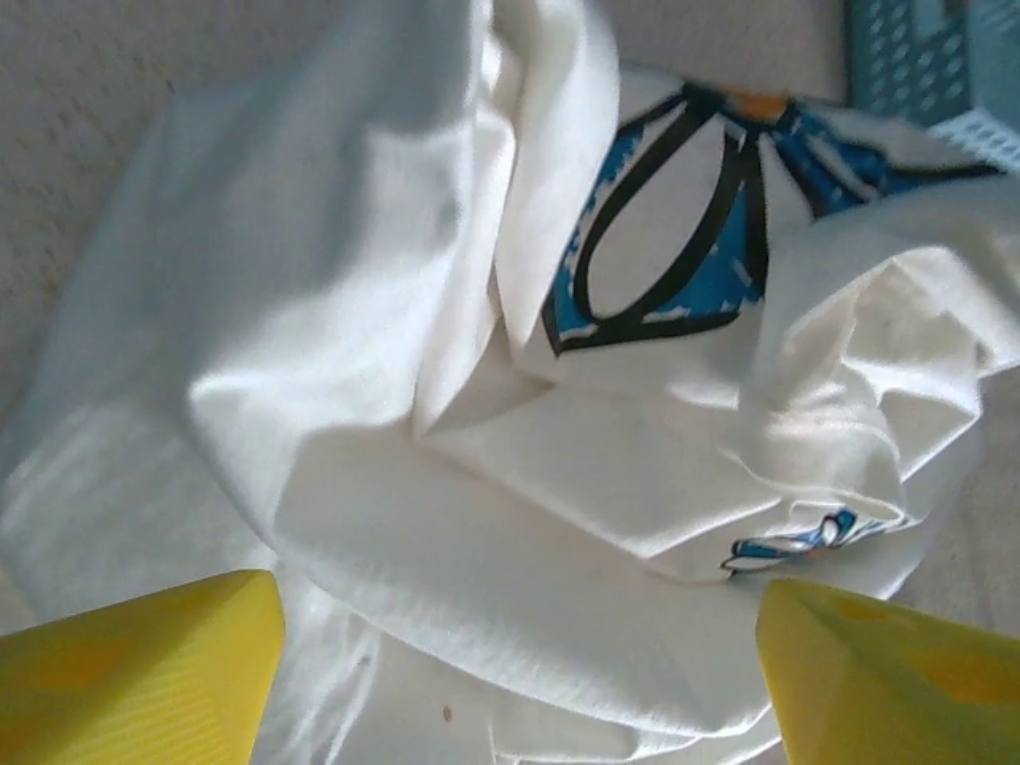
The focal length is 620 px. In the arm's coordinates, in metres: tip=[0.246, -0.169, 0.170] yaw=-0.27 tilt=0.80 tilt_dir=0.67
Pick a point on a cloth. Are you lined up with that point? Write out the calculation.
Cloth: pixel (521, 421)
Spot straight below the gripper: (338, 544)
Error right in the image: about 0.069 m
Error up in the image: about 0.040 m
Image right, in the arm's axes = (cos(yaw), sin(yaw)) = (cos(-0.27), sin(-0.27)) = (0.964, -0.267)
Image up, in the arm's axes = (-sin(yaw), cos(yaw)) = (0.267, 0.964)
Move = error right * image right + error up * image up = 0.069 * (0.964, -0.267) + 0.040 * (0.267, 0.964) = (0.077, 0.020) m
Target = tip + move = (0.246, -0.169) + (0.077, 0.020) = (0.323, -0.149) m
Distance to move = sqrt(0.077^2 + 0.020^2) = 0.080 m
Lined up (within 0.02 m)? 0.080 >= 0.02, so no
